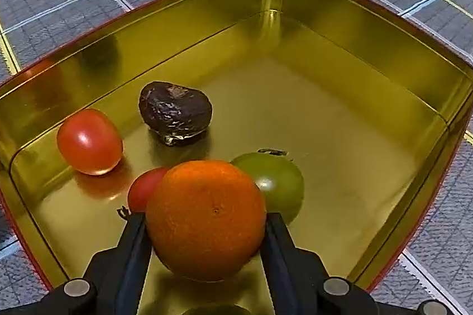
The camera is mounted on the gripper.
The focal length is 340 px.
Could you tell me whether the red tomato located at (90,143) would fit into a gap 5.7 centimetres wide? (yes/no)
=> yes
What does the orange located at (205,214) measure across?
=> 3.7 centimetres or so.
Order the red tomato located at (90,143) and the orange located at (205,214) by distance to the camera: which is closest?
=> The orange is closer.
